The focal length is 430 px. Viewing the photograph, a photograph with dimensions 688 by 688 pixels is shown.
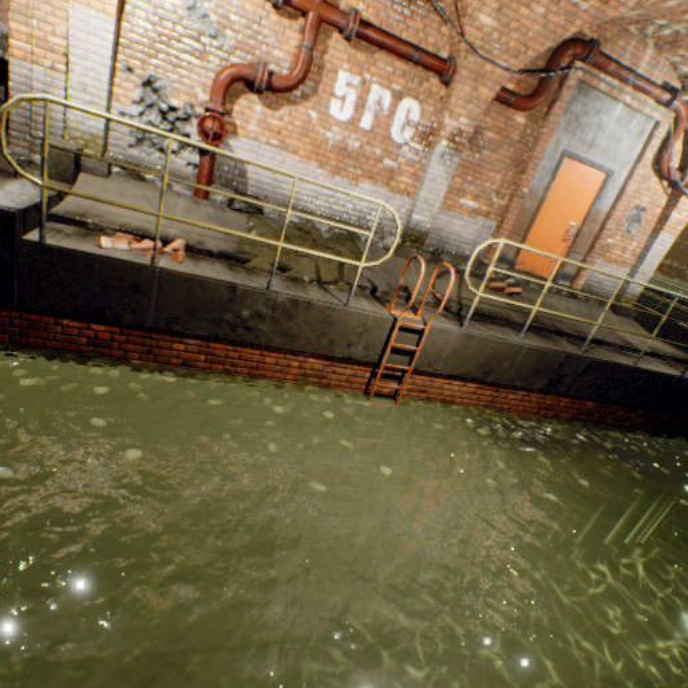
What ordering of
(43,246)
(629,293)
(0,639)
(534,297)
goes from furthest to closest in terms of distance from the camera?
(629,293) → (534,297) → (0,639) → (43,246)

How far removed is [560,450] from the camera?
772 centimetres

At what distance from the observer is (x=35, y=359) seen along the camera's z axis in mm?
4544

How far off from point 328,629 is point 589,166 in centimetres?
902

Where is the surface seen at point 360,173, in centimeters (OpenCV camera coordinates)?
(27, -273, 685)

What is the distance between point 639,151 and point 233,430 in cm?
858

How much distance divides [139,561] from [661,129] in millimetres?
11188

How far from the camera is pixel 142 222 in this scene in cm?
546

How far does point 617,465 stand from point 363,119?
26.1 feet

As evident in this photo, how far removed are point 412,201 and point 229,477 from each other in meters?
5.26

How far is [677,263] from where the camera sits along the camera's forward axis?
17.3 metres

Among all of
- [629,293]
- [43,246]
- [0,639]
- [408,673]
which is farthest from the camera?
[629,293]

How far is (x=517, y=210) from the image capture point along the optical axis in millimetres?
7638

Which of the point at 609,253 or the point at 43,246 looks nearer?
the point at 43,246

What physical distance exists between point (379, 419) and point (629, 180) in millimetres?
6575

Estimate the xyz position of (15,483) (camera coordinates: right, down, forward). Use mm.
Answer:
(-4070, 1732, 5375)

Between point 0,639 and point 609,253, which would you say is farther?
point 609,253

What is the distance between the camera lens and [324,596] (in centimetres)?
692

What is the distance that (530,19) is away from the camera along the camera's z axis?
5.71 m

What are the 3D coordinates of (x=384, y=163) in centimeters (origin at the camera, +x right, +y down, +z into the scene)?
(66, -290, 688)

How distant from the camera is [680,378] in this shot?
753cm

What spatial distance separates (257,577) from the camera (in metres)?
6.71

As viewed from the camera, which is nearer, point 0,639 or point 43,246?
point 43,246
